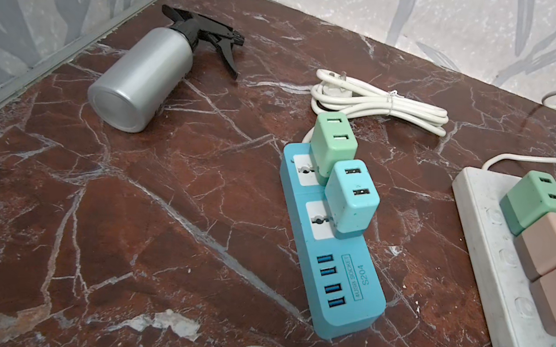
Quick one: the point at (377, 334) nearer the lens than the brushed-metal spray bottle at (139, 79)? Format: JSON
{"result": true}
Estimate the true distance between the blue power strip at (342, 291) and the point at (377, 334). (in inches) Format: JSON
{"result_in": 2.0}
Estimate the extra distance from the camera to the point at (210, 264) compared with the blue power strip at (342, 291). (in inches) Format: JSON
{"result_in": 1.6}
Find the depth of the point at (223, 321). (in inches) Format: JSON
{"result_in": 8.8}
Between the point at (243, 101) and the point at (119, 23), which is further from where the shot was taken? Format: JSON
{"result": "point at (119, 23)"}
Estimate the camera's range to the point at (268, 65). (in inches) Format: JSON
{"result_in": 16.5}
